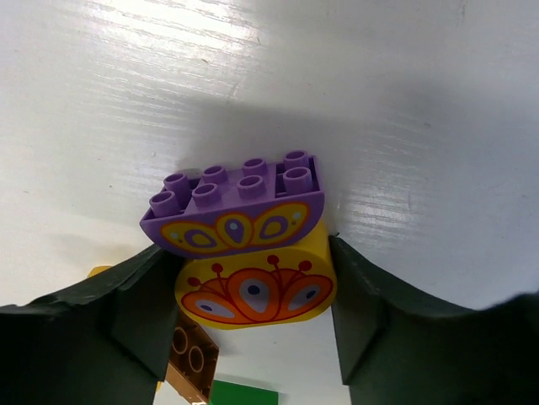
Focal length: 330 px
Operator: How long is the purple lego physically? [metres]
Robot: 0.059
